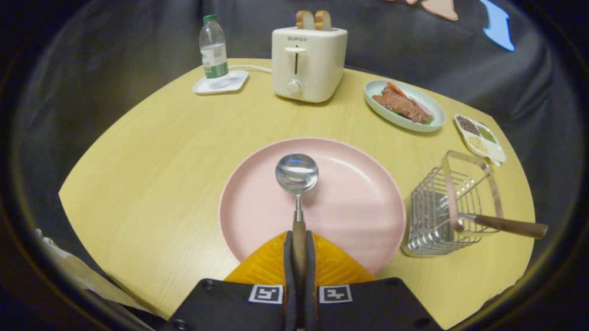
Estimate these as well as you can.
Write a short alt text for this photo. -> A gripper holds a utensil over a pink plate on a table set with food, a bottle and a kitchen appliance.
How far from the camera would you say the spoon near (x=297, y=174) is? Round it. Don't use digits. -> twenty centimetres
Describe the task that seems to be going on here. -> The gripper seems to be moving a spoon to or from the pink plate.
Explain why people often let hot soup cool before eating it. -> They let it cool so that it doesn't burn their mouth.
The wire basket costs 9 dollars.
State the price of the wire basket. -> 9 dollars
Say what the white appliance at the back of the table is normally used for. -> Toasting bread
